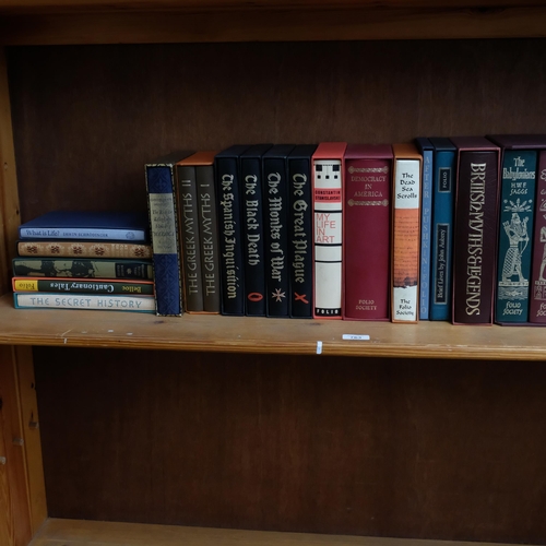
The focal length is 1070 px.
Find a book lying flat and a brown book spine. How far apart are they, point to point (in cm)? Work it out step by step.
Book lying flat: at (83, 301), depth ≈ 160.7 cm
Brown book spine: at (406, 234), depth ≈ 150.3 cm
Gap across the image ≈ 48.4 cm
Depth gap = 160.7 − 150.3 = 10.4 cm
Straight-line distance = √(gap across the image² + depth gap²) = √(48.4² + 10.4²) = 49.5 cm
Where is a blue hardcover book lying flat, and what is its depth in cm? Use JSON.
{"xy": [87, 226], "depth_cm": 159.8}
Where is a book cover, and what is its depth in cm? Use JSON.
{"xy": [475, 230], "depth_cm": 149.2}
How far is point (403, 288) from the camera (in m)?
1.525
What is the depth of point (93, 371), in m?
1.851
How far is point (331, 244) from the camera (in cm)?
152.5
